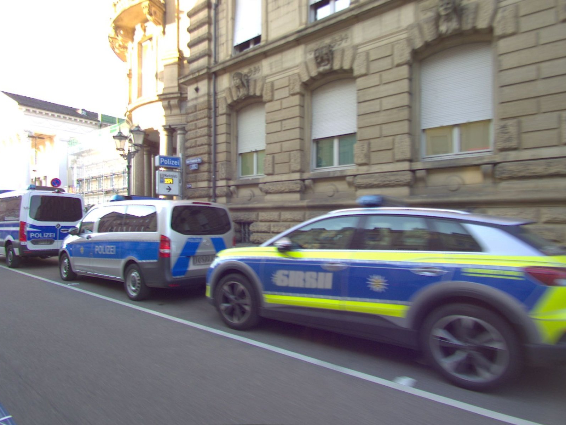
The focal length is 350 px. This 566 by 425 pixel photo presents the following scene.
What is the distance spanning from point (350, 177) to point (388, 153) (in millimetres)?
1319

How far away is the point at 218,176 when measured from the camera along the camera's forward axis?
558 inches

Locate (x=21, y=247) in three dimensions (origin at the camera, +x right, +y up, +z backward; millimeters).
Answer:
(-7601, -992, -9682)

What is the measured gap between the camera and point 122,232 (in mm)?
6739

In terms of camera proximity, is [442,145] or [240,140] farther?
[240,140]

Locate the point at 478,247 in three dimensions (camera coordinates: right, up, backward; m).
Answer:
(1.74, -0.30, -3.30)

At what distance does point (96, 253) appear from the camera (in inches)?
277

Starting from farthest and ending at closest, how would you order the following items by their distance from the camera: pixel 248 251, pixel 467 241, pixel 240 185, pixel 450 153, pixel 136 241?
pixel 240 185
pixel 450 153
pixel 136 241
pixel 248 251
pixel 467 241

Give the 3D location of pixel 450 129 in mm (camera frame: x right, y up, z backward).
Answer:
(4478, 2155, -9844)

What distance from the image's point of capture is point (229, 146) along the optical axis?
14073 mm

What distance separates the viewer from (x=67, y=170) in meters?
58.4

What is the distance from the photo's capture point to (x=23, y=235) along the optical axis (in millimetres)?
9732

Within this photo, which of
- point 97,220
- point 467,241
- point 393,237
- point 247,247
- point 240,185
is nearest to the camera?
point 467,241

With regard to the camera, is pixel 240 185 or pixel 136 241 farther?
pixel 240 185

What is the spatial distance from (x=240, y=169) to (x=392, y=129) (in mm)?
6397

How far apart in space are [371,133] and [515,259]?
766cm

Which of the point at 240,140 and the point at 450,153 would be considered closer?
the point at 450,153

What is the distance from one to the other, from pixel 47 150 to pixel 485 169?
7031cm

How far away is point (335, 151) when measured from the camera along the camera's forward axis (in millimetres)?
11751

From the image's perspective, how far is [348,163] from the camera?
11.5 metres

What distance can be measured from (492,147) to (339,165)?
4189mm

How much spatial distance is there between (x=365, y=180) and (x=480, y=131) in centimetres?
303

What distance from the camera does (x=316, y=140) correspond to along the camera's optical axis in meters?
12.2
